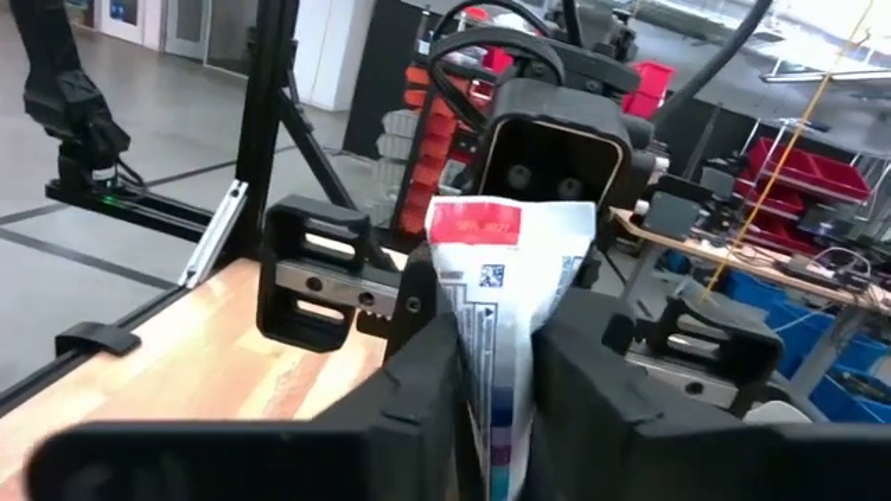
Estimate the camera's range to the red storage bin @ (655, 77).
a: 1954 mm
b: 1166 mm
a
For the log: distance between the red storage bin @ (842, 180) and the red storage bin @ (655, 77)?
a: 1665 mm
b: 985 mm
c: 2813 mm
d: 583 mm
c
